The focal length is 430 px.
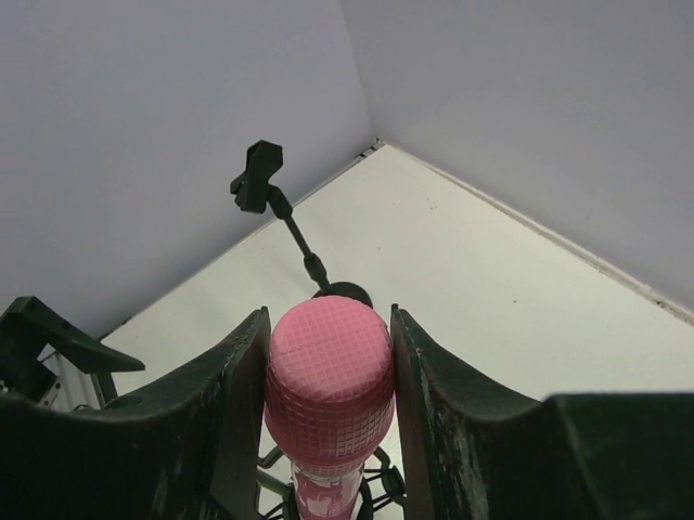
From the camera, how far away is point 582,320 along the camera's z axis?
58.9 cm

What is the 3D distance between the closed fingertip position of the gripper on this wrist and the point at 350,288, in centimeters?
55.6

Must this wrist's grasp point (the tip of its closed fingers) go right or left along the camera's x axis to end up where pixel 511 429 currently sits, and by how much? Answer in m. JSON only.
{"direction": "right", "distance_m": 0.023}

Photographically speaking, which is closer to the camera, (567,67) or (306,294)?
(567,67)

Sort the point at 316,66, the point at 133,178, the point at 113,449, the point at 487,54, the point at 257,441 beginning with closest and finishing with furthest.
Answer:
the point at 113,449 → the point at 257,441 → the point at 487,54 → the point at 133,178 → the point at 316,66

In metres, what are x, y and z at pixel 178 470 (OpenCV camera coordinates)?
(-0.026, 0.032, 0.065)

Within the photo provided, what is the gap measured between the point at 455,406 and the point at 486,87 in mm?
644

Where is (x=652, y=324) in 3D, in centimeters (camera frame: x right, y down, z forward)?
(40.4, 8.3, 56.2)

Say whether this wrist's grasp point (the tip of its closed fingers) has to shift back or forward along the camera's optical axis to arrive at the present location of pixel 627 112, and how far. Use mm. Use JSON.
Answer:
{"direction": "forward", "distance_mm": 319}

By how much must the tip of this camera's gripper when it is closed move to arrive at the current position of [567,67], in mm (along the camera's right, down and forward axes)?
(261, -248, 344)

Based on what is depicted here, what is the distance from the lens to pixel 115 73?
2.037ft

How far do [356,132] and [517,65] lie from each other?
0.45 m

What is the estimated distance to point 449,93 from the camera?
0.69m

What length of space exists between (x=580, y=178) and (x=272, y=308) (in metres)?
0.52

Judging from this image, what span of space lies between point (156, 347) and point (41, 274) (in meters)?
0.22

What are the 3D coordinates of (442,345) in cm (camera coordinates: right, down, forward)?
(13.5, 12.0, 61.9)

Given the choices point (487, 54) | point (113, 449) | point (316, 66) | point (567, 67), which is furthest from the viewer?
point (316, 66)

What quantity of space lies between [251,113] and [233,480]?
771mm

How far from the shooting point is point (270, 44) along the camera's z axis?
28.84 inches

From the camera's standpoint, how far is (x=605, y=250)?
0.62m

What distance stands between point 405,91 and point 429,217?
0.24 meters

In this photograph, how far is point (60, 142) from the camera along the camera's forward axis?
624mm

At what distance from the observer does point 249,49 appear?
71.7cm

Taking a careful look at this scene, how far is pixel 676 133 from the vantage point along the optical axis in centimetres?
44.0

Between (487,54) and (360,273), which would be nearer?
(487,54)

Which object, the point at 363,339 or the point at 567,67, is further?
the point at 567,67

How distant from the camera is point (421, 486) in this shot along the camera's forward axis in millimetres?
90
